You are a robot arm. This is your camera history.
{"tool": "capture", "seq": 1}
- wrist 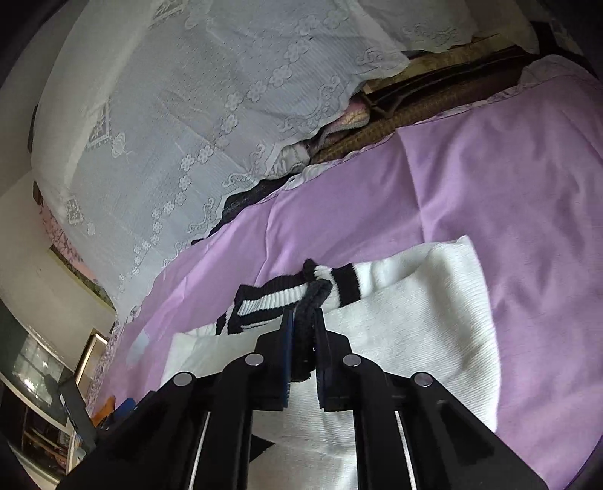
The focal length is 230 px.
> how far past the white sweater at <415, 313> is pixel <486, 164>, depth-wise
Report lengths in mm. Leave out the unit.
23
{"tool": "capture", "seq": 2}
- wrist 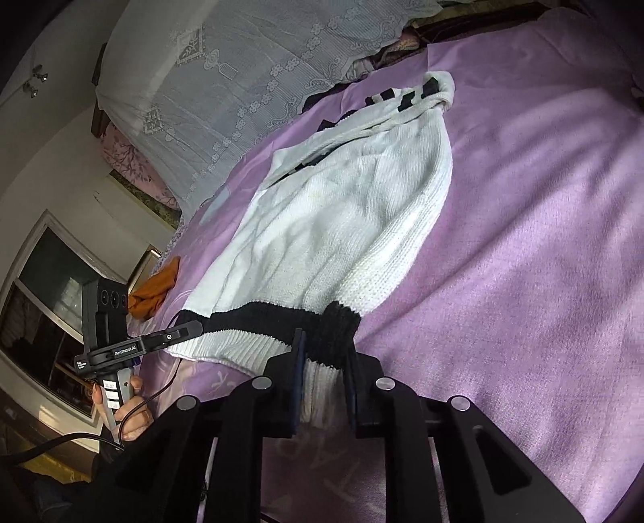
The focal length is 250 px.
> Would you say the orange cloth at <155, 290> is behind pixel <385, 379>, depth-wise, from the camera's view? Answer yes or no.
yes
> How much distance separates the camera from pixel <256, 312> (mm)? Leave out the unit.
186
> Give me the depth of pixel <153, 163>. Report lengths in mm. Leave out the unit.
981
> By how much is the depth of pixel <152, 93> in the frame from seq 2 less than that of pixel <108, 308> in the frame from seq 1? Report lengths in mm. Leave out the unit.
579
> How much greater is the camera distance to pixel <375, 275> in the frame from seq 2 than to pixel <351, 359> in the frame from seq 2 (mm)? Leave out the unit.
37
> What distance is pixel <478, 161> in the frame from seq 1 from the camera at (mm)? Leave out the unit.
173
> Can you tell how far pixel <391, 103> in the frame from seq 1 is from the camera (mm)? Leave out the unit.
366
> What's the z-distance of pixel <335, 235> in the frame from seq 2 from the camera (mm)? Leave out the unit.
179
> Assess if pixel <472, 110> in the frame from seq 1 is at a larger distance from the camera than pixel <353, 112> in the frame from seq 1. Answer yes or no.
no
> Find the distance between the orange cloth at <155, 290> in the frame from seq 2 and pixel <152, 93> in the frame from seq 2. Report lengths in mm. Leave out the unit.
893
